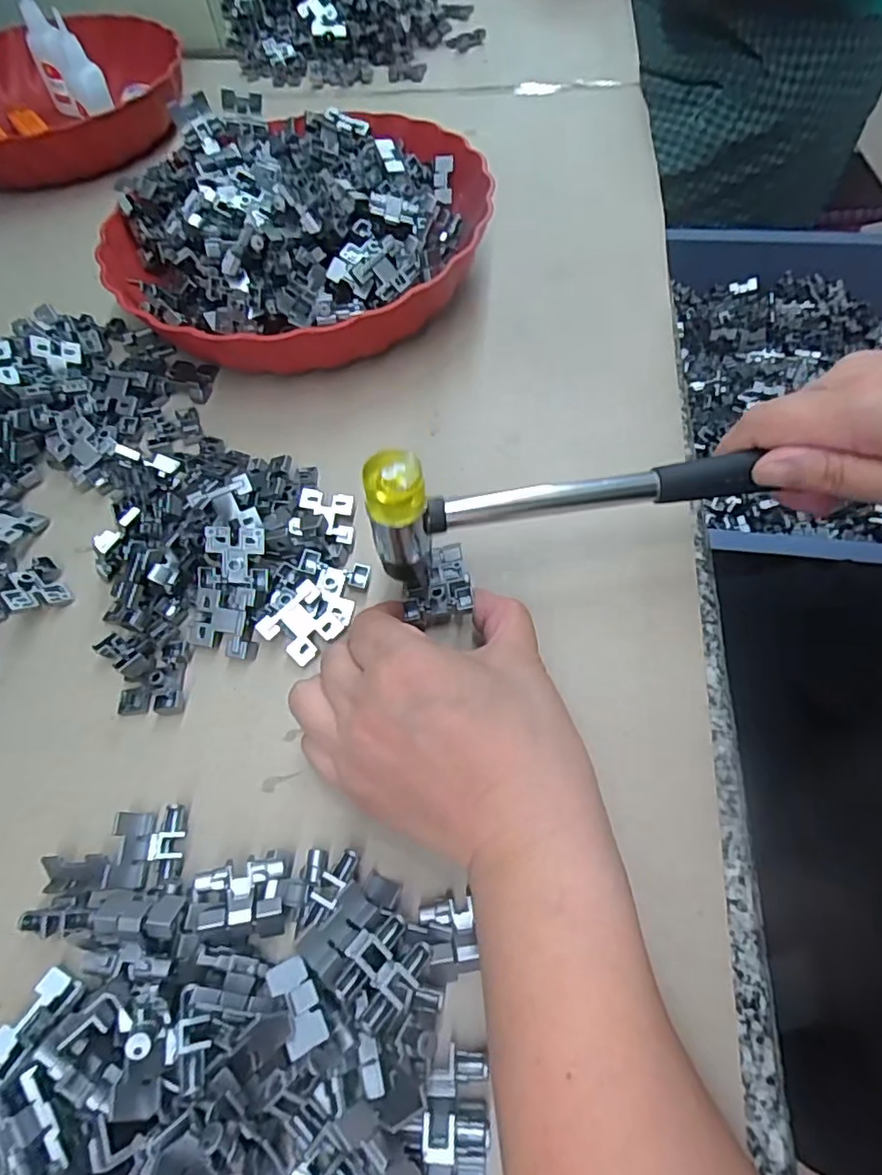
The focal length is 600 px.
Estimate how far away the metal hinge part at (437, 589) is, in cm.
27.5
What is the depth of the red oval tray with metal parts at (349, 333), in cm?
39.9
